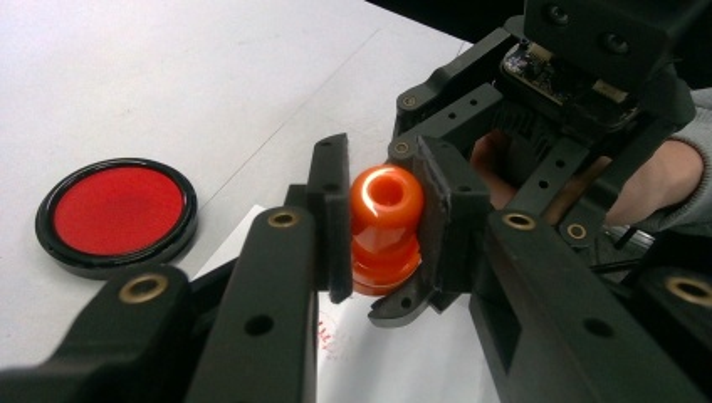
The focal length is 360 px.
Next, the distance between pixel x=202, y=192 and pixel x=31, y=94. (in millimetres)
133 millimetres

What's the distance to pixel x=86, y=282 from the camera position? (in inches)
6.4 inches

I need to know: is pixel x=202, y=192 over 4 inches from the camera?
yep

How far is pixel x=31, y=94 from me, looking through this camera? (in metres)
0.228 metres

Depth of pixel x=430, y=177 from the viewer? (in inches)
3.6 inches

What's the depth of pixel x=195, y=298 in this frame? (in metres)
0.069 metres

